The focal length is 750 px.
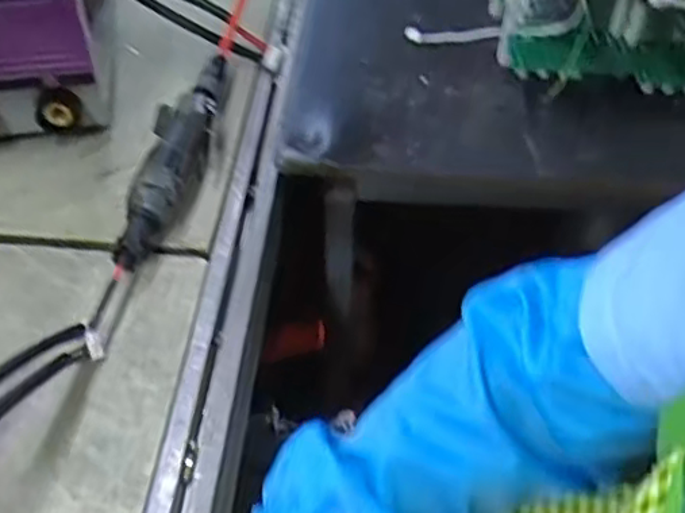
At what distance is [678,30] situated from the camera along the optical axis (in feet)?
2.233

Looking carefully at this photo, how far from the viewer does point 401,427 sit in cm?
35.8

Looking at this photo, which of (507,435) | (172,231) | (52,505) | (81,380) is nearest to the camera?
(507,435)

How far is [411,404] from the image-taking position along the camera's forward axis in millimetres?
367

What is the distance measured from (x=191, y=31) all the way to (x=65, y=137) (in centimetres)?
16.8

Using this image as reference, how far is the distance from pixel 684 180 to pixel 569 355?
1.448 feet

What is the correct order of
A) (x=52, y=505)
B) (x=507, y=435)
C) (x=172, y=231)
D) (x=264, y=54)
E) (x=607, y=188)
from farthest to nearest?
(x=264, y=54) > (x=607, y=188) > (x=172, y=231) > (x=52, y=505) > (x=507, y=435)

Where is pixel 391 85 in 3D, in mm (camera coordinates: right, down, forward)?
(47, -166, 729)

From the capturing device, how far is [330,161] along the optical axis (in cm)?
64.7

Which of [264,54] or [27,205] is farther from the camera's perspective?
[264,54]

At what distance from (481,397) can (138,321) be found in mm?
287

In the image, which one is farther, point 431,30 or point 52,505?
point 431,30

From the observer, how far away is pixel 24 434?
489 millimetres

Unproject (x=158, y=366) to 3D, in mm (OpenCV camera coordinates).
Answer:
(-128, 77, 526)

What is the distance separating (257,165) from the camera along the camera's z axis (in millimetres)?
685

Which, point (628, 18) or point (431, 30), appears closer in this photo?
point (628, 18)

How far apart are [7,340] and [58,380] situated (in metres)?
0.057

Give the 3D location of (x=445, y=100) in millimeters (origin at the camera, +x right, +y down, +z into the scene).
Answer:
(98, -149, 715)

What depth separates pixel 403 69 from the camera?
758 mm

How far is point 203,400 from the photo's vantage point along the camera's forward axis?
0.519 meters

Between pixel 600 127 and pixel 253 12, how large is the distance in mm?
551

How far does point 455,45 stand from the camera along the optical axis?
0.756 m

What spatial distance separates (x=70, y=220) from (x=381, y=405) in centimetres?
34.6
